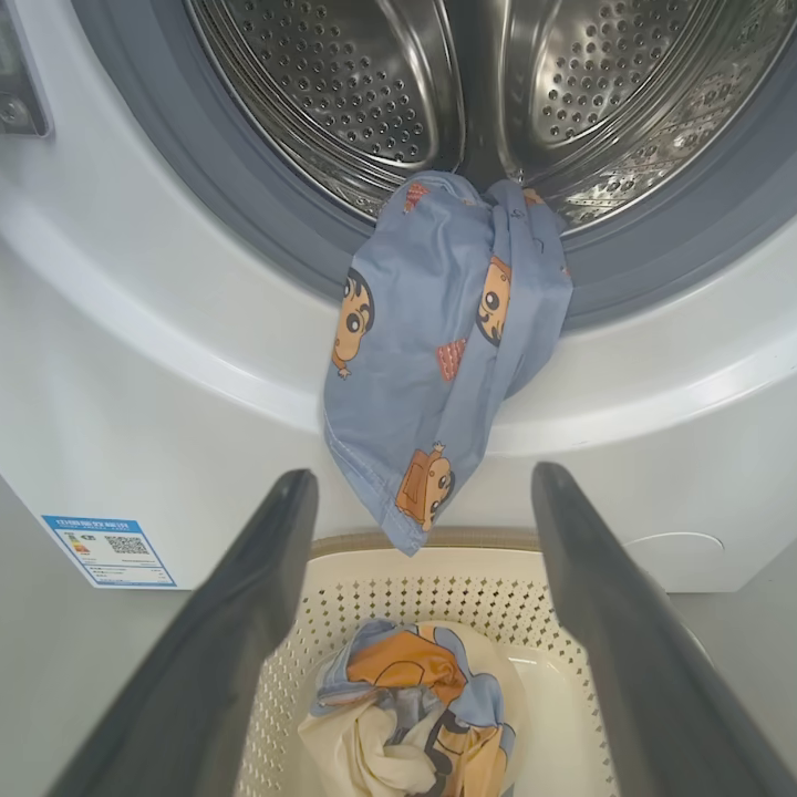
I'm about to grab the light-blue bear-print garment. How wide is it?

9.4 cm

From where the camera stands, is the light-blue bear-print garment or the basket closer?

the light-blue bear-print garment

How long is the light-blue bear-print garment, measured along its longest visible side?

18.6 cm

